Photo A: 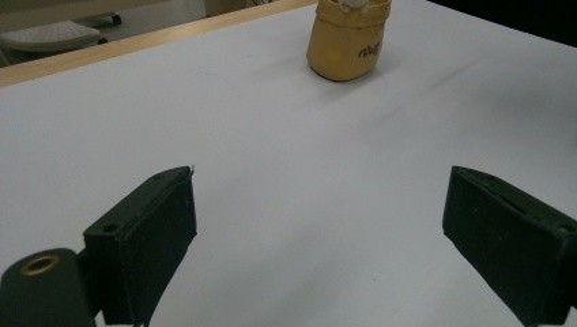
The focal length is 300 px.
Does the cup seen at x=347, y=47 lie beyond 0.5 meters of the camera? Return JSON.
{"result": false}

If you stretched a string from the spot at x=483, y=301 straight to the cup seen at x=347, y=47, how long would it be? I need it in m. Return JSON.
{"result_m": 0.243}

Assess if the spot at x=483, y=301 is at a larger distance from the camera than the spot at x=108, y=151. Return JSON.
{"result": false}

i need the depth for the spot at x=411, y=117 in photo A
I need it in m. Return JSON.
{"result_m": 0.290}

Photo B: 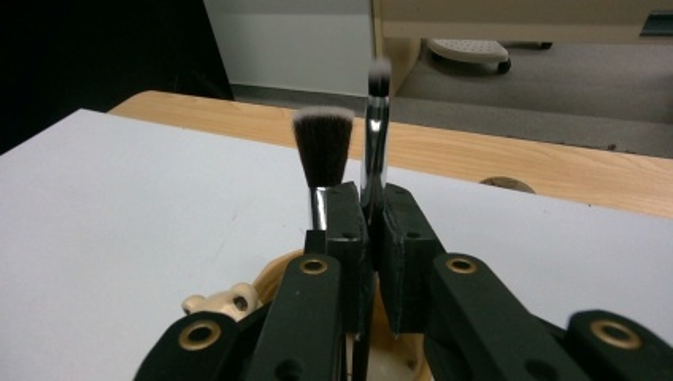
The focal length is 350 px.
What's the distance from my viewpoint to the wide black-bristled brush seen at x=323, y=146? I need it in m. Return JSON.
{"result_m": 0.113}

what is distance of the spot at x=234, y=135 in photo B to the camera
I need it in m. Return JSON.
{"result_m": 0.408}

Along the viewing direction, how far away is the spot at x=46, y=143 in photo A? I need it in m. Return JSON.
{"result_m": 0.247}

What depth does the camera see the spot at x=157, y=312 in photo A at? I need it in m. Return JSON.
{"result_m": 0.161}

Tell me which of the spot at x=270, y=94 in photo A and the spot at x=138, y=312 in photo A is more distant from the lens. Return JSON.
{"result": "spot at x=270, y=94 in photo A"}

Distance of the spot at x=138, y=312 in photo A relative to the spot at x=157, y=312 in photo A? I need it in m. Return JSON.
{"result_m": 0.113}

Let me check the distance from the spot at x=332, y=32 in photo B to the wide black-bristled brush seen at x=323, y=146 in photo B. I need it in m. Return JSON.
{"result_m": 1.347}

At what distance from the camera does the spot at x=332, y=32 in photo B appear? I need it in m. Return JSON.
{"result_m": 1.323}

